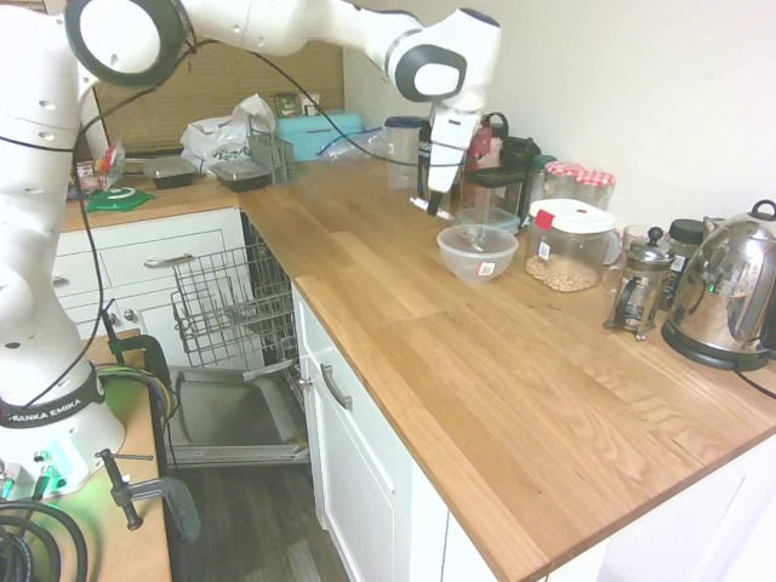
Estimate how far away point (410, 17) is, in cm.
75.6
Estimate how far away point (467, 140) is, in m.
0.75
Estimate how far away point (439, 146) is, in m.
0.77
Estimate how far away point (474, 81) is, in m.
0.73
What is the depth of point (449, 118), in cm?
77.1
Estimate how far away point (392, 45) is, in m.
0.72
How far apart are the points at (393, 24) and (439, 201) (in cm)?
31.4
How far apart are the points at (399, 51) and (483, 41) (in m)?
0.12
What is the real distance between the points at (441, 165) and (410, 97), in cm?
11.8
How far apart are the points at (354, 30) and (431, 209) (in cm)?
34.4
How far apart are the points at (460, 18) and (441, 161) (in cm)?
20.5
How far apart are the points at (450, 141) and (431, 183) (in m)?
0.08
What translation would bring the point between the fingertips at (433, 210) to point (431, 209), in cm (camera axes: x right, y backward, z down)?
-0.6, 0.9, -0.1
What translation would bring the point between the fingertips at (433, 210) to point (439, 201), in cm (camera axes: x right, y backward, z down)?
0.9, 2.8, -1.2
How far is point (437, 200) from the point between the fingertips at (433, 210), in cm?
3.3
